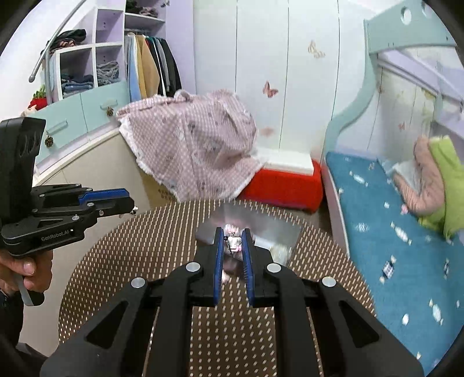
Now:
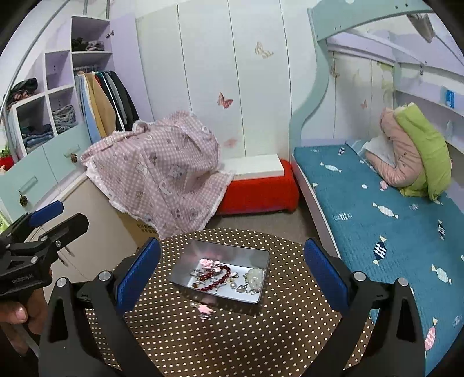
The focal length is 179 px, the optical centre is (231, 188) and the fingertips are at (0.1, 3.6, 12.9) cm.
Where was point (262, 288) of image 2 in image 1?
[284, 265]
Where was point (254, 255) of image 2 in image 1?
[283, 231]
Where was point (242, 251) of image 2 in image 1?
[272, 224]
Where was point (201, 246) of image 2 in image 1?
[231, 211]
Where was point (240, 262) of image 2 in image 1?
[267, 234]
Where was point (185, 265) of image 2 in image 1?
[210, 228]
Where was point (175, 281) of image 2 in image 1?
[200, 239]
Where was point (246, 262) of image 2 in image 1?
[273, 236]
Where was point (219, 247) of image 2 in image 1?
[250, 215]
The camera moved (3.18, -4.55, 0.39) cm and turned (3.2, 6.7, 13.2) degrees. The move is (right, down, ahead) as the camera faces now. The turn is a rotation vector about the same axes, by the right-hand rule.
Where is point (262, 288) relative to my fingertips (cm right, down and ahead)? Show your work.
Match in image 1: (284, 265)
Lens distortion: too large to triangulate
Estimated depth ≈ 21.2 cm
Right of the camera ≈ 4.1 cm
Down from the camera ≈ 13.5 cm
From the fingertips = (right, down, depth) − fingertips = (4.1, 13.5, 21.2) − (0.1, 3.6, 12.9) = (4.0, 9.9, 8.3) cm
Between the fingers? no
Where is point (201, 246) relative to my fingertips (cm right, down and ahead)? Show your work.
Match in image 1: (231, 211)
Lens distortion: too large to triangulate
Estimated depth ≈ 31.3 cm
Right of the camera ≈ -5.6 cm
Down from the camera ≈ 10.6 cm
From the fingertips = (right, down, depth) − fingertips = (-5.6, 10.6, 31.3) − (0.1, 3.6, 12.9) = (-5.7, 7.0, 18.4) cm
Between the fingers? no
